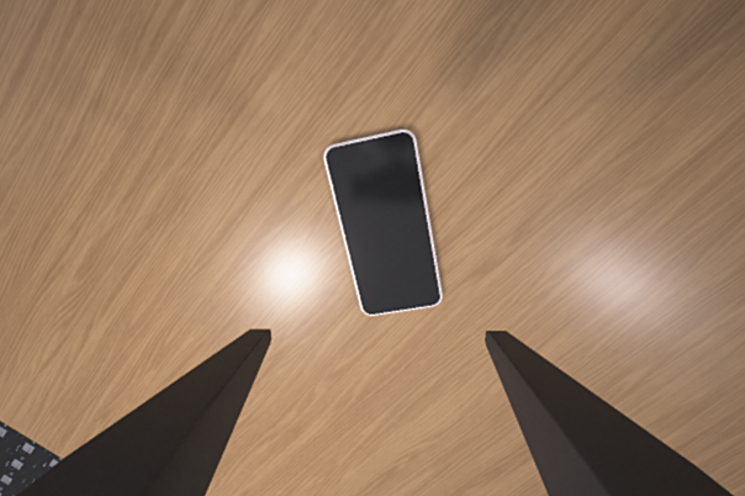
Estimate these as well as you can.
(1) What move in the plane perpendicular to the gripper's axis makes the tool tip face the phone head-on (cm)? Use a full sentence.
Solution: The move is 0.6 centimetres to the right and 0.8 centimetres up.
(2) Along the approach direction, how far must the gripper still advance to reach the phone (cm)? Tell me briefly.
Solution: Estimated 15.0 centimetres.
(3) The surface at x=686, y=195 within 19 centimetres of the fingers' ends?
Solution: No
(4) You're trying to reach the surface at x=89, y=148. Move left or right? Tell me briefly.
Solution: I'd say left.
(5) side-to-side offset of the surface at x=4, y=311 from fingertips
Answer in cm. Tell me briefly.
Solution: 38.2 centimetres to the left, more or less.
(6) How far should the fingers shift up or down, in the wrist frame, to be in line with the surface at x=89, y=148 (cm)? Tell me briefly.
Solution: Target offset 6.6 centimetres up.
(7) Robot, how far forward along the gripper's axis is the surface at x=4, y=311 from your fingertips (cm)? Tell me briefly.
Solution: About 17.9 centimetres, forward only.
